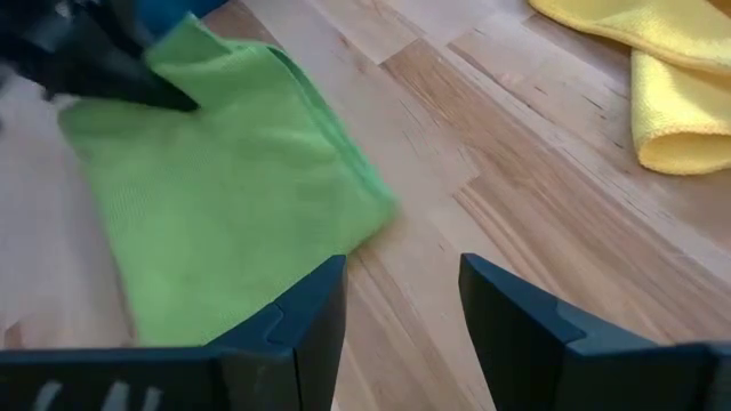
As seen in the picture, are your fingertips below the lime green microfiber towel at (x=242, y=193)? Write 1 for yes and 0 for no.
1
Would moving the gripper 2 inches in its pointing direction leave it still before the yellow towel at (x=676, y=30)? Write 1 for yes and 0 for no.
1
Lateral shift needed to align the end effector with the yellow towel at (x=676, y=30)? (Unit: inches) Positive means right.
+6.0
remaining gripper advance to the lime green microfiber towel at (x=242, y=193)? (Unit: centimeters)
12.0
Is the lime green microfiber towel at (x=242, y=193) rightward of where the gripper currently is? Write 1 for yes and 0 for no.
0
